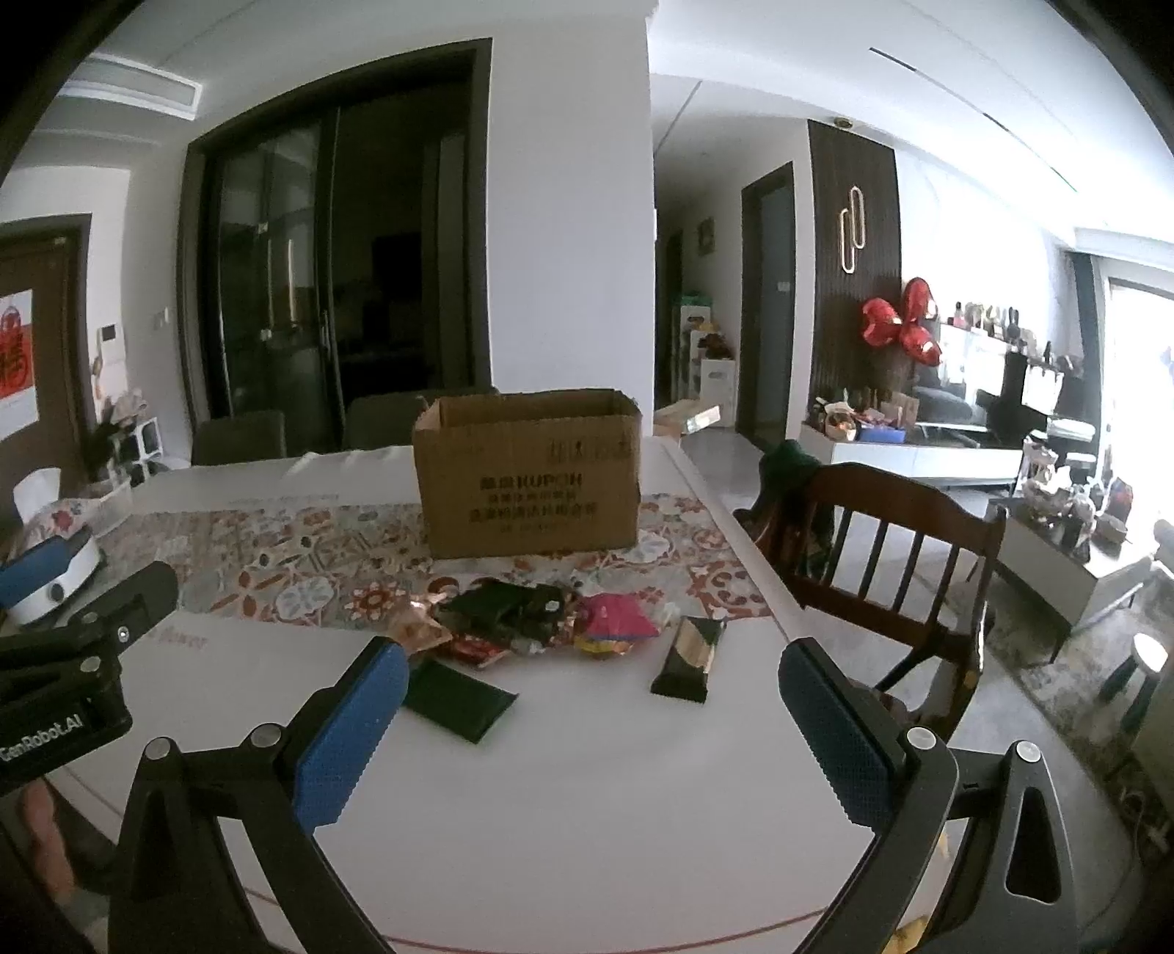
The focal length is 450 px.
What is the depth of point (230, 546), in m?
0.50
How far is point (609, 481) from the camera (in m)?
0.47
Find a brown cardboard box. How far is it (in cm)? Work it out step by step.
Position in the image: (511, 472)
Edges: (417, 478), (638, 468)
Apparent size = √((638 - 417)² + (478 - 468)²) = 221 px
Real size ≈ 22.7 cm
Distance = focal length × real size / apparent size = 450 × 22.7 / 221 = 46.2 cm
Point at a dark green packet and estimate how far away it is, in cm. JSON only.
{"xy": [454, 700], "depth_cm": 29.4}
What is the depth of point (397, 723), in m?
0.28
